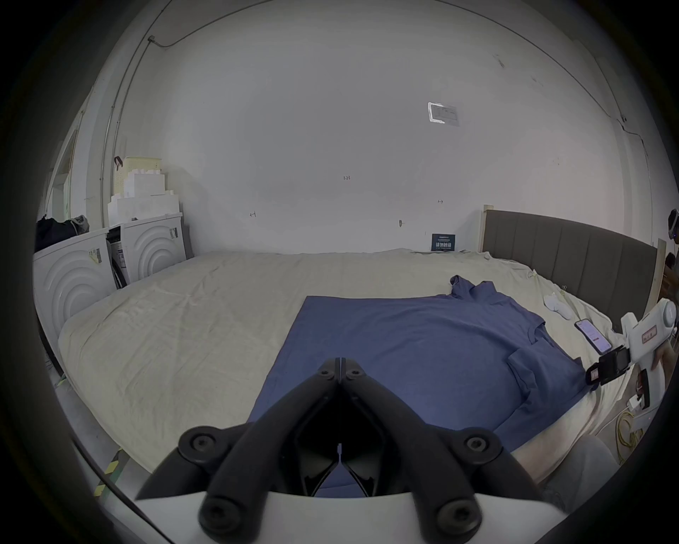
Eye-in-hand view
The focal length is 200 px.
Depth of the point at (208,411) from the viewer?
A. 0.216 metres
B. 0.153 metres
A
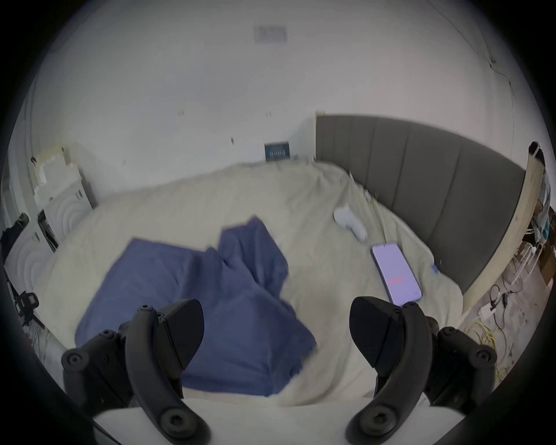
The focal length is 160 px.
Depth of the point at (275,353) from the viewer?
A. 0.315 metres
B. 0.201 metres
B
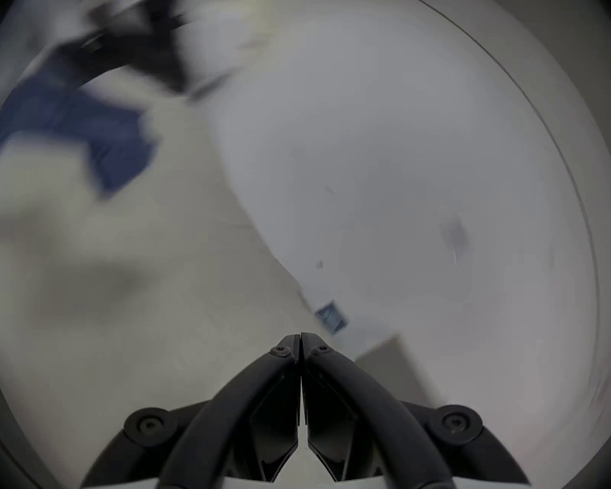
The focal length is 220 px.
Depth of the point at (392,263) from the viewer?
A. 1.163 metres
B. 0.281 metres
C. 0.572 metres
A
